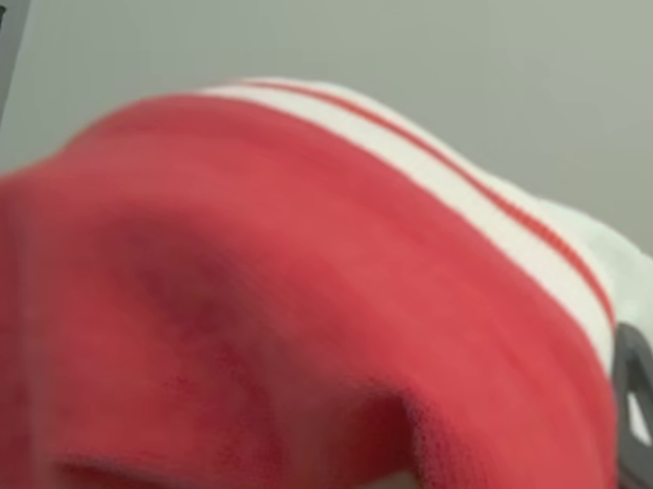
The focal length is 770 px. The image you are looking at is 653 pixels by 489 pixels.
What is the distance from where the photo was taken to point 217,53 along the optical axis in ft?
1.709

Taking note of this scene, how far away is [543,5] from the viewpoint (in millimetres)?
576

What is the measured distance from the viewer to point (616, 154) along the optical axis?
0.659m

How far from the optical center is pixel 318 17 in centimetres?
53.0

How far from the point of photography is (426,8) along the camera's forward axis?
54.9 centimetres
